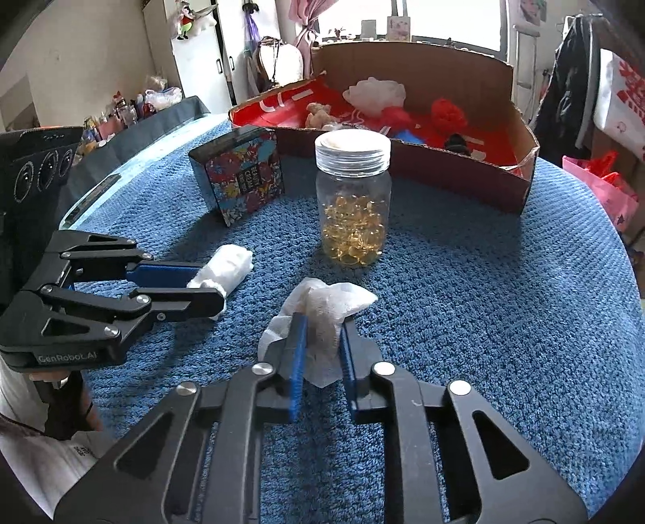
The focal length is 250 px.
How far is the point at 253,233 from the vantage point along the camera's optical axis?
0.20 meters

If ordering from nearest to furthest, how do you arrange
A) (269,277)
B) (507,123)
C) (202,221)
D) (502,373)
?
1. (502,373)
2. (269,277)
3. (202,221)
4. (507,123)

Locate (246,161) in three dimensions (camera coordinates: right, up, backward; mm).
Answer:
(-62, 82, -192)

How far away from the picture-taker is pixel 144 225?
238 mm

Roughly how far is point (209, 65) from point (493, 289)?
85.32 inches

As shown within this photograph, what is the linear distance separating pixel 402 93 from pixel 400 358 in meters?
0.40

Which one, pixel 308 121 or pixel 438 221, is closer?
pixel 438 221

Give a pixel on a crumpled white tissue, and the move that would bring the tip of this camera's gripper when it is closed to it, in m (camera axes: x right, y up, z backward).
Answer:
[329,300], offset (0.003, 0.017, 0.015)

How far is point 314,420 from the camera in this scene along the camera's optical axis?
0.342 ft

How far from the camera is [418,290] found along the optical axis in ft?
0.49

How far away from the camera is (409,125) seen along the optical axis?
28.4 centimetres

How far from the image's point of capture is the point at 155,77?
116.2 cm

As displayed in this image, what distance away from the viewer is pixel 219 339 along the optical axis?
140mm

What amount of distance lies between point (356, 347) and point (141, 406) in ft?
0.46

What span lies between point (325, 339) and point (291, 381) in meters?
0.04

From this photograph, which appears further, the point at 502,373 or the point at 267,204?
the point at 267,204

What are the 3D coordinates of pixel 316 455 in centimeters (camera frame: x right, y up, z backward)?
(-0.2, -9.4, -9.1)

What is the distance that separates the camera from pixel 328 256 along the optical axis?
177mm
